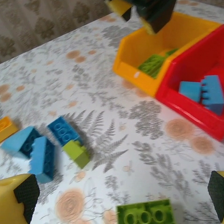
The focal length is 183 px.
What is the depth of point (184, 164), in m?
0.253
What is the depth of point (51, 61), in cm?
49.7
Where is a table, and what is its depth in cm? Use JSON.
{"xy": [87, 93], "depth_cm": 38.6}
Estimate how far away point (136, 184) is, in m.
0.247
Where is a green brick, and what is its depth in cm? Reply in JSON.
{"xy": [144, 215], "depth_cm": 20.5}
